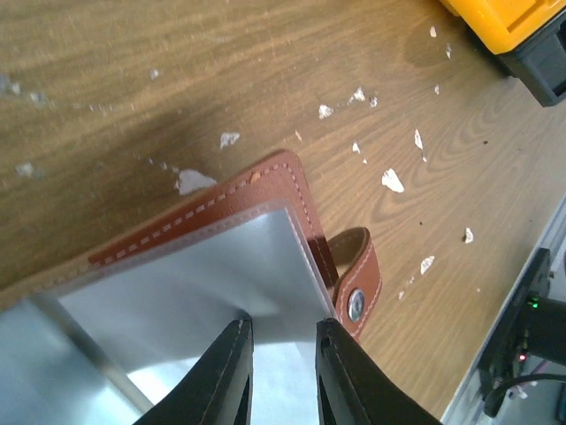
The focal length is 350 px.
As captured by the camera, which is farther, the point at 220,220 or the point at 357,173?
the point at 357,173

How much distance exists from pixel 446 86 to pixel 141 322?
0.21m

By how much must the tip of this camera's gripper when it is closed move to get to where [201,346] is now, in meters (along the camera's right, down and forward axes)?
(-0.024, 0.004, 0.005)

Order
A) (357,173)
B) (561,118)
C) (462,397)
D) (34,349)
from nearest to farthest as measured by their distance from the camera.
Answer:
1. (34,349)
2. (357,173)
3. (462,397)
4. (561,118)

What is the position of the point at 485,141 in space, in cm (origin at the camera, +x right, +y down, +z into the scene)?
(15.8, -5.8, 26.6)

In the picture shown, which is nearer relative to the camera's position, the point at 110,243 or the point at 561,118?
the point at 110,243

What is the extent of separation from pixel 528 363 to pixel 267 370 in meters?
0.39

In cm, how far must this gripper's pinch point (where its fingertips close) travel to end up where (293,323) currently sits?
1.1

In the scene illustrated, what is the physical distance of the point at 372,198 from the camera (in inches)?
6.88

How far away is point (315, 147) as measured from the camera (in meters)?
0.14

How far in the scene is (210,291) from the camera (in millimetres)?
95

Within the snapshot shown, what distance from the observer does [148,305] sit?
92 mm

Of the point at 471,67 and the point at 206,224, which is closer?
the point at 206,224

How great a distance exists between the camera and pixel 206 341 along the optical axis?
3.94 inches

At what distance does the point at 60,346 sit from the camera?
0.277ft

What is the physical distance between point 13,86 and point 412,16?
18.1 cm

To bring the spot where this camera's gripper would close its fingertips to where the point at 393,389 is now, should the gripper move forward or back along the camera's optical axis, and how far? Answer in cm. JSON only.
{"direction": "back", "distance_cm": 3.7}

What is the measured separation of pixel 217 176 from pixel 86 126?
0.04 meters

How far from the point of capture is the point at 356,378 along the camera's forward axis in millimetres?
62

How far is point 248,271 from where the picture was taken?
9.7cm

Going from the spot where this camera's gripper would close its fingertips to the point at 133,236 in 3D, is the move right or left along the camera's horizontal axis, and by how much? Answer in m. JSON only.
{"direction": "left", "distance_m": 0.038}

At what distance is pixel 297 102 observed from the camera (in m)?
0.13

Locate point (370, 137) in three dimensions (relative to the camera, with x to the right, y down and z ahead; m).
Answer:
(0.043, -0.038, 0.168)

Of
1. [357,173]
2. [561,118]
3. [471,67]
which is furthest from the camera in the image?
[561,118]

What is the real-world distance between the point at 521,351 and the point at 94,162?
422 millimetres

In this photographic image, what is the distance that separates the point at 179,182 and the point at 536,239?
0.45 m

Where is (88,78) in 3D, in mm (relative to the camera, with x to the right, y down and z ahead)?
(-49, -35, 87)
